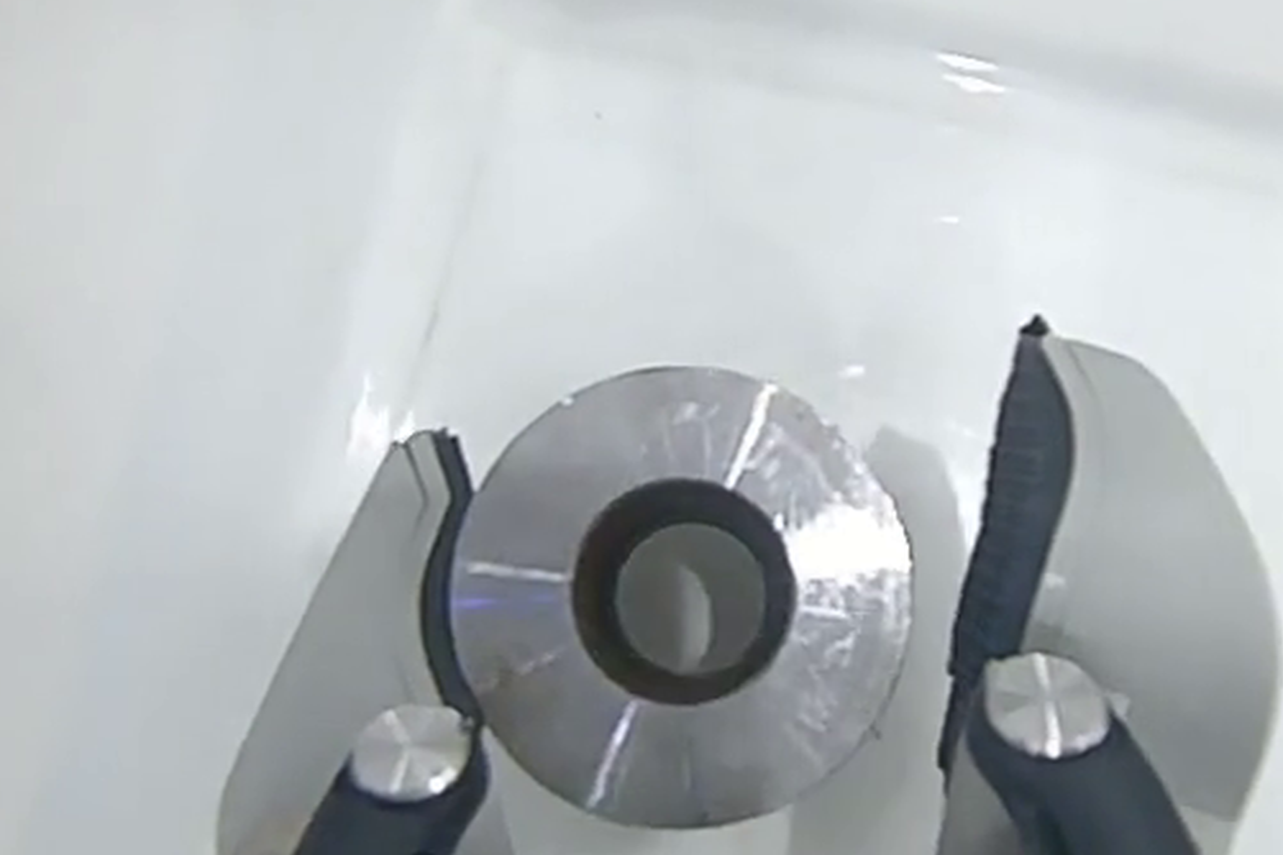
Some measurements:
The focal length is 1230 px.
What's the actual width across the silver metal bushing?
38 mm.
